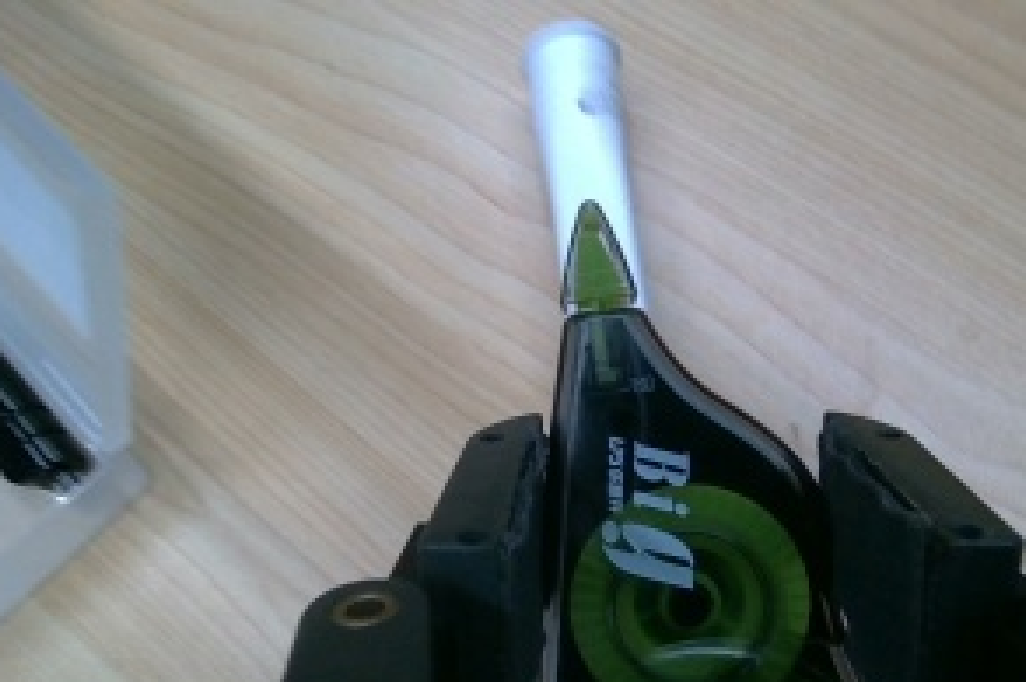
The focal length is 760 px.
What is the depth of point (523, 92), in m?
0.214
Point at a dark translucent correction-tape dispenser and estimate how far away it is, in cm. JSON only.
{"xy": [674, 561], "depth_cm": 8.8}
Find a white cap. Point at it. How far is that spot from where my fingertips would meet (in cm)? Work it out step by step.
Where the fingertips would meet: at (678, 463), depth ≈ 11.2 cm
White cap: at (579, 120), depth ≈ 18.3 cm
Forward = object depth − fingertip depth = 18.3 − 11.2 = 7.1 cm
Right of the fingertips ≈ -1.8 cm
Down from the fingertips ≈ -7.8 cm
Total distance = √(forward² + right² + down²) = √(7.1² + (-1.8)² + (-7.8)²) = 10.7 cm
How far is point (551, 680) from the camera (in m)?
0.089
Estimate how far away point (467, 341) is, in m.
0.194
